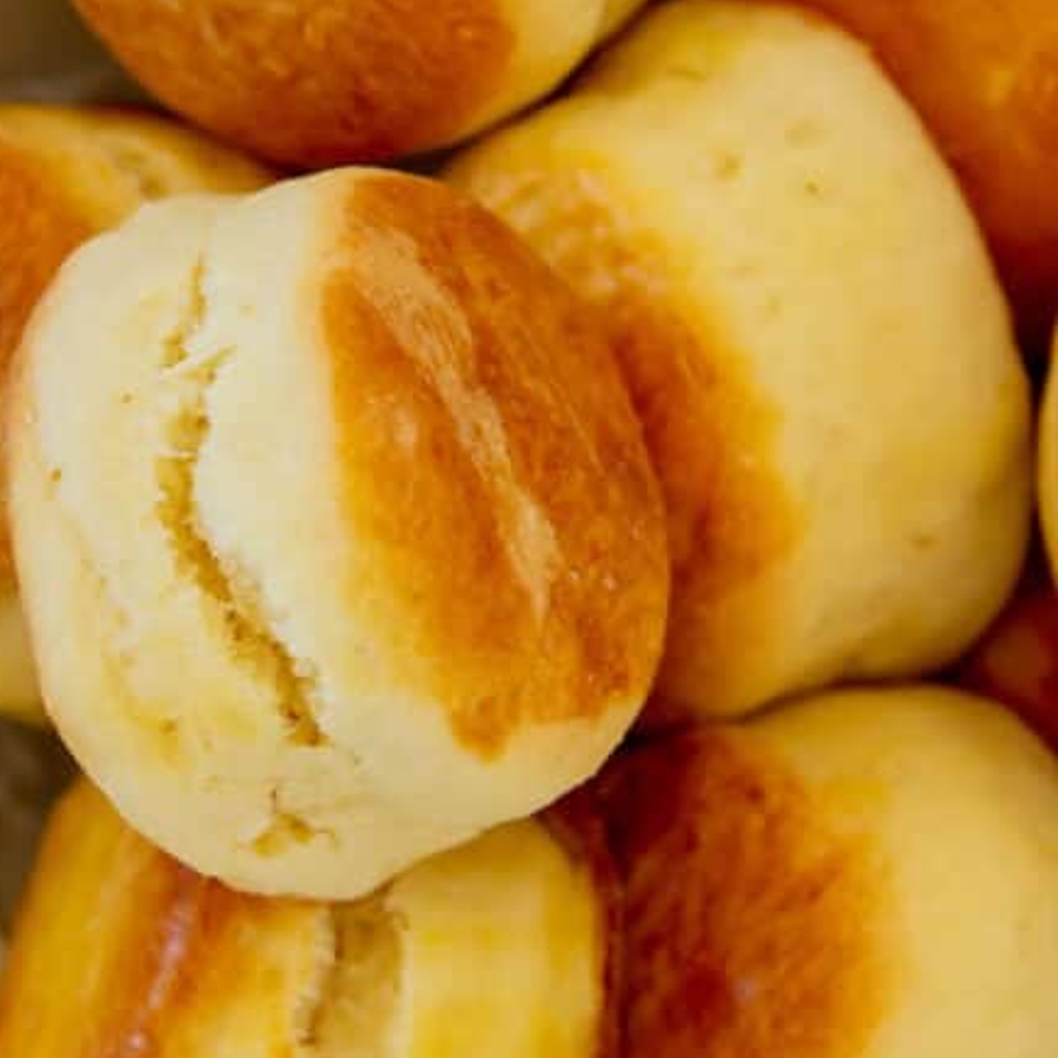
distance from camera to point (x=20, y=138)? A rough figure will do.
Point (x=20, y=138) sits about 39cm away.
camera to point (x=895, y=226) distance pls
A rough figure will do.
Somewhere near 38cm.
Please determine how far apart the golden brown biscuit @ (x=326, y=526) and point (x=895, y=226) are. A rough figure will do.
That's roughly 7cm.
